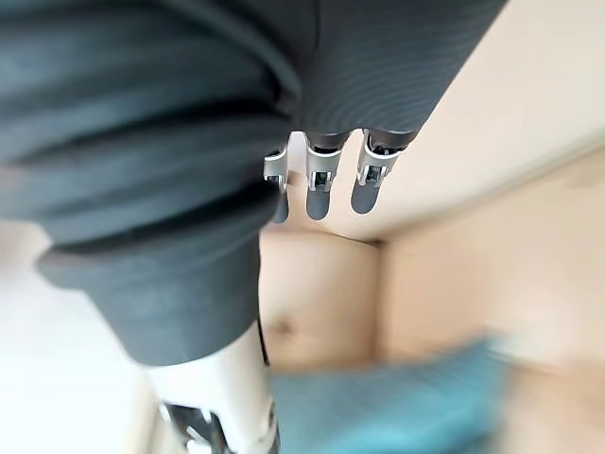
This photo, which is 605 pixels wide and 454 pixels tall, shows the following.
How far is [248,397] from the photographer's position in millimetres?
83

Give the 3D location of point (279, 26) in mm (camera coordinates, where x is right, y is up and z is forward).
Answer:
(-3, 39, 53)

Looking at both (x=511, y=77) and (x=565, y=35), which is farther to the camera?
(x=511, y=77)

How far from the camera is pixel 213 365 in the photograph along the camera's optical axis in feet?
0.24

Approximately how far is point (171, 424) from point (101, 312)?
0.131 ft

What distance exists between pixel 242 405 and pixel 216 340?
25mm

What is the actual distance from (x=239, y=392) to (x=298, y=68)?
84 mm

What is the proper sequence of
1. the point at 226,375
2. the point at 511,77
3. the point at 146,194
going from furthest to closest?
the point at 511,77
the point at 226,375
the point at 146,194

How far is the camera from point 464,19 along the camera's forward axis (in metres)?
0.07

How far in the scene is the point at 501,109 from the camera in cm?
21.2

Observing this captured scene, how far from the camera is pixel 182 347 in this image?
0.07 metres

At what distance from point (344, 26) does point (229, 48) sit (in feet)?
0.09

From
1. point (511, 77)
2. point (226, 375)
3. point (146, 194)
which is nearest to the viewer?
point (146, 194)

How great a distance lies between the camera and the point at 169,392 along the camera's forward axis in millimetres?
78

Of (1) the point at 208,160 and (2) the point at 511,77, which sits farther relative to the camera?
(2) the point at 511,77

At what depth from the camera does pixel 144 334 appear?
6.8 centimetres

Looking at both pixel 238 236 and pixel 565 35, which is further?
pixel 565 35

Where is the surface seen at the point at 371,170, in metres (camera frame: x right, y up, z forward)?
(0.040, 0.036, 0.154)

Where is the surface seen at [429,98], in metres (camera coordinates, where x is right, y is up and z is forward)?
(0.040, 0.042, 0.086)

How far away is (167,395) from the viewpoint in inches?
3.13

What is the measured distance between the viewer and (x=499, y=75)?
0.19 metres

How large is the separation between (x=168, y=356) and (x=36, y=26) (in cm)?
6.6
